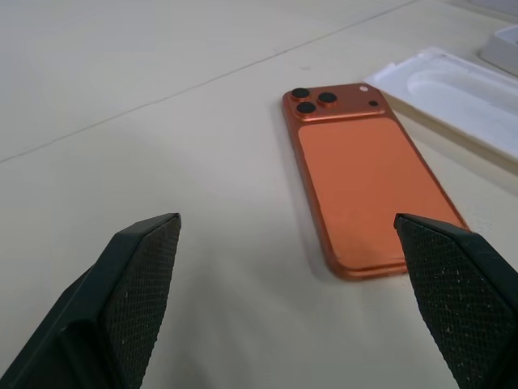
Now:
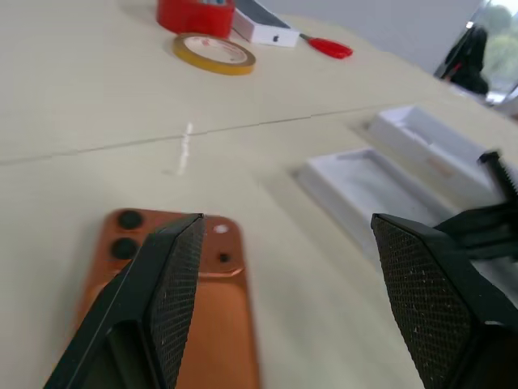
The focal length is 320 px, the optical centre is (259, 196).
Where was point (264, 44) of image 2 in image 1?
out of view
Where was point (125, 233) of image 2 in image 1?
[301, 100]
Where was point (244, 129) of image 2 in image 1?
[352, 27]
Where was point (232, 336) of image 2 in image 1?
[395, 144]
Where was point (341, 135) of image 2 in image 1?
[444, 11]
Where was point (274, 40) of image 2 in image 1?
out of view
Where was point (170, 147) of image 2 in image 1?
[300, 52]
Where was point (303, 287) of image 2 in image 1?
[437, 118]
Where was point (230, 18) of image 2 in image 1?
out of view
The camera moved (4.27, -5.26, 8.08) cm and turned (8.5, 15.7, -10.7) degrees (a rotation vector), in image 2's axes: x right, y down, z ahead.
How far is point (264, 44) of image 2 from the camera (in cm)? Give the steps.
Same point in image 1: out of view, so can't triangulate
Estimated depth ≈ 51.0 cm
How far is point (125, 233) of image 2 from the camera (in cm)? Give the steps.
Same point in image 1: (301, 100)
Lens distortion: small
Corrected for the turn = (301, 100) rotated by (-8.5, -15.7, 10.7) degrees = (225, 151)
Disparity in x = 225 - 125 = 100 px
Pixels from centre = 225 - 259 = -34 px
Depth = (focal length · move right - pixels from centre · move ahead) / disparity = (320 · 4.27 - (-34) · 8.08) / 100 = (1366.4 - (-274.72)) / 100 = 1641.12 / 100 = 16.4 cm
